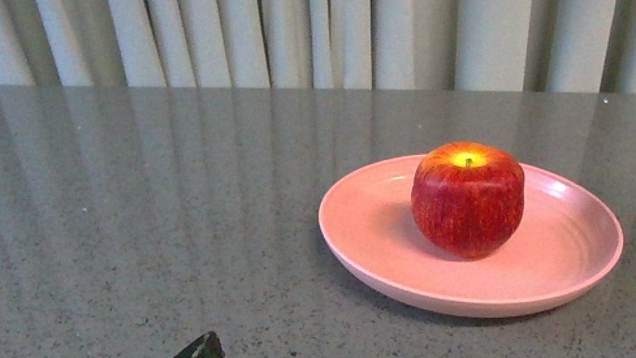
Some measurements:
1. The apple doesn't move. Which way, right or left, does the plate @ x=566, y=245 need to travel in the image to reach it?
left
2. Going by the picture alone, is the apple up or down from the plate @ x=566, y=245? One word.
up
